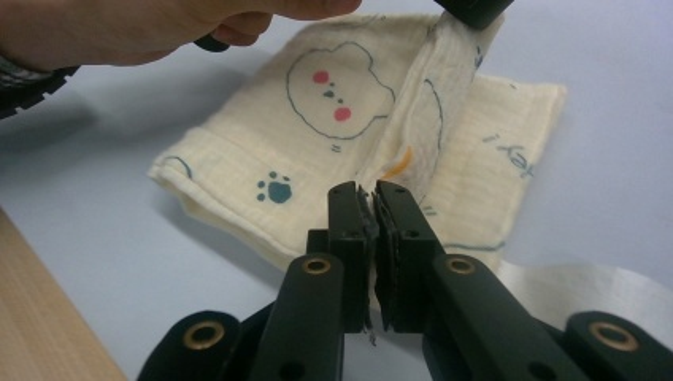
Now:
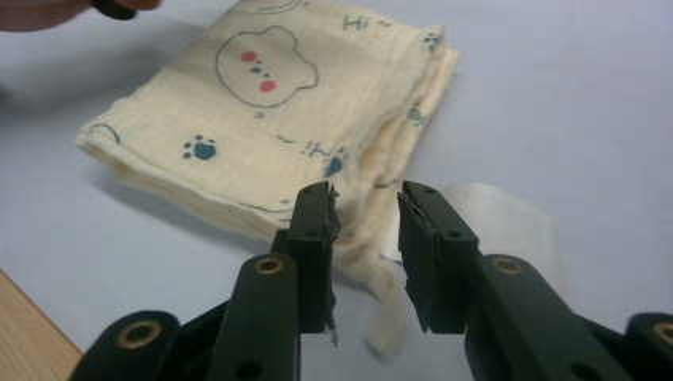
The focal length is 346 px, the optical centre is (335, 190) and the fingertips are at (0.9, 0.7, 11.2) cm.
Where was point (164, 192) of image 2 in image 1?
[240, 234]
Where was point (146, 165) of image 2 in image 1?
[218, 206]
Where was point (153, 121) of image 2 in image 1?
[225, 154]
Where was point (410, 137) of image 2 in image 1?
[515, 189]
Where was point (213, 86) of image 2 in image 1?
[286, 113]
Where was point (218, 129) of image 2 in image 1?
[292, 164]
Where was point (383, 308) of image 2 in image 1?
out of view
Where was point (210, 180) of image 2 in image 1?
[285, 229]
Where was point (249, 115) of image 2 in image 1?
[325, 148]
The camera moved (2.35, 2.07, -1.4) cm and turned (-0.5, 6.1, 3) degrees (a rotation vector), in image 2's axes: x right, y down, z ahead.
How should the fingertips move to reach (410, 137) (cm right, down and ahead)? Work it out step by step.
Same point in image 1: (515, 189)
Lens distortion: small
Corrected for the turn = (515, 189) rotated by (0.5, -6.1, -3) degrees = (470, 178)
Parallax in x = 470 - 410 = 60 px
Pixels from centre = 470 - 335 = 135 px
Depth = (focal length * move right - pixels from centre * move ahead) / parallax = (346 * 2.35 - 135 * (-1.4)) / 60 = (813.1 - (-189)) / 60 = 1002.1 / 60 = 16.7 cm
Right of the camera = (x - centre x) * depth / focal length = (410 - 335) * 16.7 / 346 = 3.6 cm
Down from the camera = (y - centre y) * depth / focal length = (137 - 190) * 16.7 / 346 = -2.6 cm
Offset = (right, down, depth) - fingertips = (3.6, -2.6, 16.7) - (0.9, 0.7, 11.2) = (2.7, -3.3, 5.5) cm
Between the fingers? no
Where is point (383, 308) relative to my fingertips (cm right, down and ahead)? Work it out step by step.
Same point in image 1: out of view, so can't triangulate
Depth by eye: about 13.1 cm
Right of the camera = (x - centre x) * depth / focal length = (383 - 335) * 13.1 / 346 = 1.8 cm
Down from the camera = (y - centre y) * depth / focal length = (308 - 190) * 13.1 / 346 = 4.5 cm
Offset = (right, down, depth) - fingertips = (1.8, 4.5, 13.1) - (0.9, 0.7, 11.2) = (0.9, 3.8, 1.9) cm
Between the fingers? no
